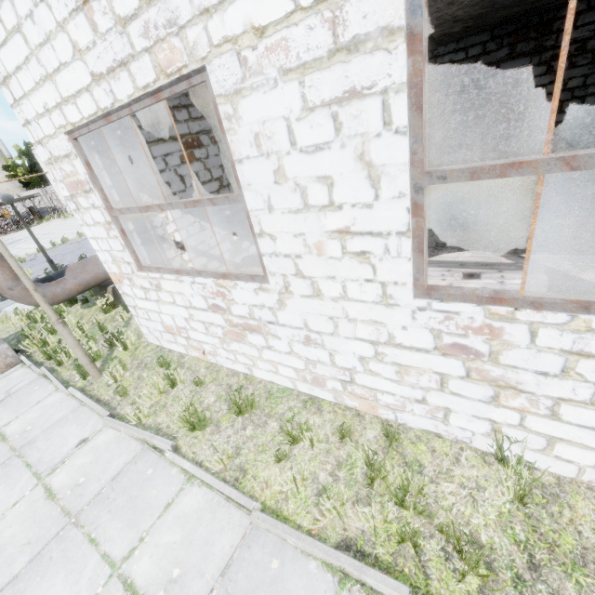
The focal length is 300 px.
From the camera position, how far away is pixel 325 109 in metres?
2.18

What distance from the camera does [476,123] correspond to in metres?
8.96

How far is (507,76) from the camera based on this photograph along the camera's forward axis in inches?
320

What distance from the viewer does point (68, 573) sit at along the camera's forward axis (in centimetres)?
298

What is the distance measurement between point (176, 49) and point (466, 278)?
157 inches

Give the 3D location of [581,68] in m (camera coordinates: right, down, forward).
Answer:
(7.06, -5.70, 7.39)

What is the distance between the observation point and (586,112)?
773cm

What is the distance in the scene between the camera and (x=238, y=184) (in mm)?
3010

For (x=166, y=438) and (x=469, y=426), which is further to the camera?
(x=166, y=438)

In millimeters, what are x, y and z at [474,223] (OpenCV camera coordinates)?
(4321, -1803, 7258)

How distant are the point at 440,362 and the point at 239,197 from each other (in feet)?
8.47

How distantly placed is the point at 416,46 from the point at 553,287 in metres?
4.44

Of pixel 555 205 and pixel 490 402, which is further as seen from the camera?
pixel 555 205

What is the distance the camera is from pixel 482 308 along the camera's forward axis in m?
2.36

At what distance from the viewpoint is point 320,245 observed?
2842mm

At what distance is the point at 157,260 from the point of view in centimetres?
621

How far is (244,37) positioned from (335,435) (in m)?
3.99

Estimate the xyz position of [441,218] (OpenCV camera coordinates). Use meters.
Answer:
(3.89, -2.15, 8.06)

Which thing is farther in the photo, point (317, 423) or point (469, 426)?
point (317, 423)

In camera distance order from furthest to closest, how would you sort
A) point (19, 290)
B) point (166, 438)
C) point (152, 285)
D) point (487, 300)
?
point (19, 290), point (152, 285), point (166, 438), point (487, 300)

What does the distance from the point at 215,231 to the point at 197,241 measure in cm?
60

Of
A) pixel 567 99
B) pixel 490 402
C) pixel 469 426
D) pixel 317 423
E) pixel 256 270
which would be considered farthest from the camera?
pixel 567 99

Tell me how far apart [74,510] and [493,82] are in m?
12.7
